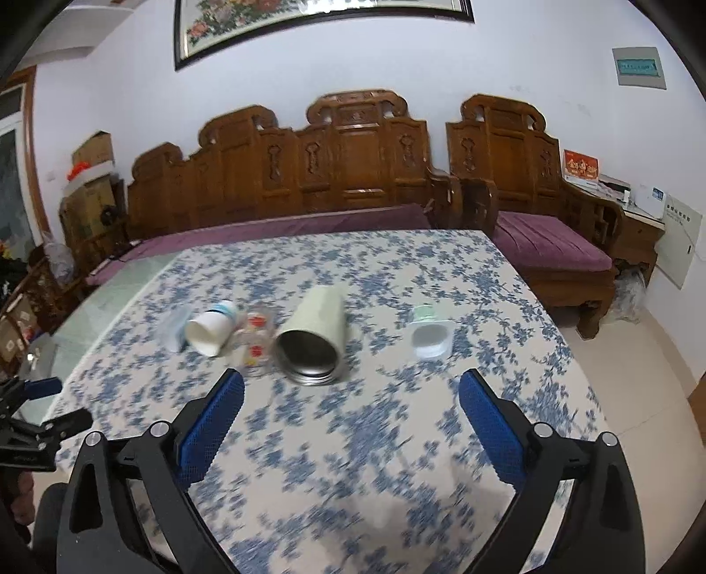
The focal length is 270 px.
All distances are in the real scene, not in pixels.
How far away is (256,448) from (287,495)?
0.233 feet

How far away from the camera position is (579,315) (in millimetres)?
1047

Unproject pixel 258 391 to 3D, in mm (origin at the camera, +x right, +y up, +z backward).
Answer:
(-126, -128, -339)

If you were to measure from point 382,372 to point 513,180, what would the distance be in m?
1.394

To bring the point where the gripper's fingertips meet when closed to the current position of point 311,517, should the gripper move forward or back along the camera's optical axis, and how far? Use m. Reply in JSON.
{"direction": "forward", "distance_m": 0.070}

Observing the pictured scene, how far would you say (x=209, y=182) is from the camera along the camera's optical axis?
1.399 m

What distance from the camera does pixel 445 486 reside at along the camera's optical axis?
214 mm

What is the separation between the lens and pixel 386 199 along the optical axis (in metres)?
1.327

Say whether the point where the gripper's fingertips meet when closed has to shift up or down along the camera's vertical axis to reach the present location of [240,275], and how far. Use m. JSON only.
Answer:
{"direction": "up", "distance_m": 0.092}

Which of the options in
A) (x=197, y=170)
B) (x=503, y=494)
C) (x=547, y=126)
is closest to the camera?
(x=503, y=494)

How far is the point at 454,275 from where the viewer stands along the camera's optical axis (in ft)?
1.771

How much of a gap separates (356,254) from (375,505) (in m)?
0.542

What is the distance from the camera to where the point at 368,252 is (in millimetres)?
658

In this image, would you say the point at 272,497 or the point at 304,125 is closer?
the point at 272,497

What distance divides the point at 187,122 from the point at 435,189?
1580 millimetres

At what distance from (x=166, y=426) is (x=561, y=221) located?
162.7 centimetres

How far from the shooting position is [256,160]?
52.22 inches

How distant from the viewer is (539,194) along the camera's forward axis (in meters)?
1.166

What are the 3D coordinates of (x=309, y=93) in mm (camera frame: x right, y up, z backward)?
(-229, 1107, -1154)

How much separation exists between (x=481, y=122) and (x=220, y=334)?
1.508 m

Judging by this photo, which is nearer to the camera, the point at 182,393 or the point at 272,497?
the point at 272,497

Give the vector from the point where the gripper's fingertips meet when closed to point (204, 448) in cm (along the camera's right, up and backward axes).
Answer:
(-5.2, -1.5, 5.6)

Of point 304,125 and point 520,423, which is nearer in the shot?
point 520,423

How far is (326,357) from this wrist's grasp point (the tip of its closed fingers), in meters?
0.236

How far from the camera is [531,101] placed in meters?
0.970

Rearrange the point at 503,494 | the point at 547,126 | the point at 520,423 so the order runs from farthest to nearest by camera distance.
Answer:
1. the point at 547,126
2. the point at 503,494
3. the point at 520,423

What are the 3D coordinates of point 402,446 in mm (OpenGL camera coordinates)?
(56, -162, -261)
